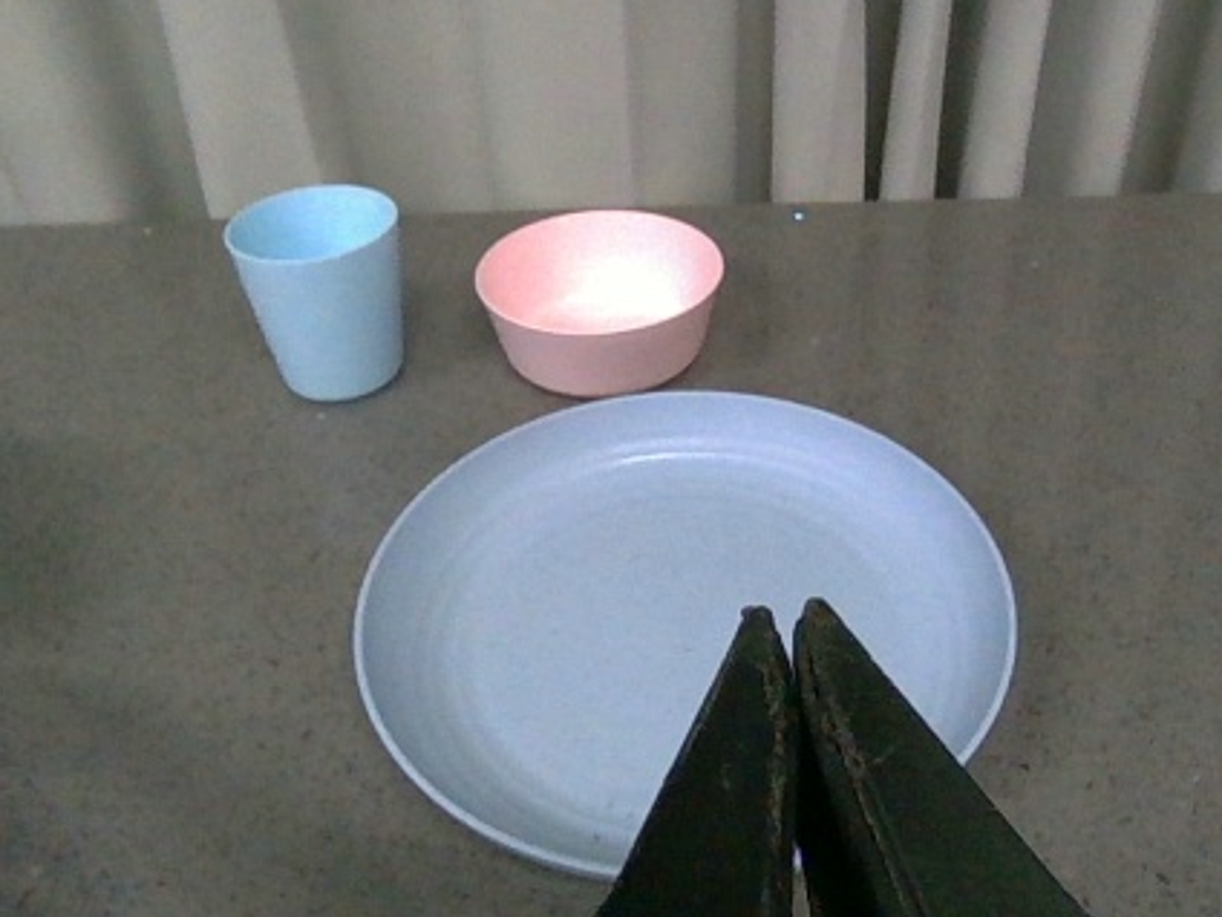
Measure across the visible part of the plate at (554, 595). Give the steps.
Physical size ≈ 21.9 cm
Opposite edges: (371, 714), (976, 515)
Size in the image = √((976 - 371)² + (714 - 515)²) = 637 px
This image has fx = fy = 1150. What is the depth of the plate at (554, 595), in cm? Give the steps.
Distance from the camera = focal length × physical size / size in the image = 1150 × 21.9 / 637 = 39.5 cm
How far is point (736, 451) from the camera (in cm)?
47.8
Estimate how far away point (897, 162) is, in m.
0.701
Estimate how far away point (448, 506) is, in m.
0.438
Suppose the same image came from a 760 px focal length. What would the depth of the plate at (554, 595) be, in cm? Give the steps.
Distance from the camera = focal length × physical size / size in the image = 760 × 21.9 / 637 = 26.1 cm
